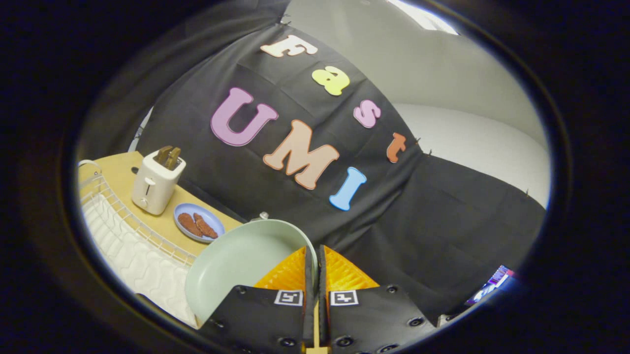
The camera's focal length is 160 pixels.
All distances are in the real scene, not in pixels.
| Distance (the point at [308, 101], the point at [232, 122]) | 44.7 cm. |
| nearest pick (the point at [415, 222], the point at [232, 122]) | The point at [232, 122]. |
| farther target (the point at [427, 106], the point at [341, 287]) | The point at [427, 106]. |
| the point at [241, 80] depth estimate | 62.5 cm. |
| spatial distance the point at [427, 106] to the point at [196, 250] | 333.9 cm. |
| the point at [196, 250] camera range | 34.7 cm. |
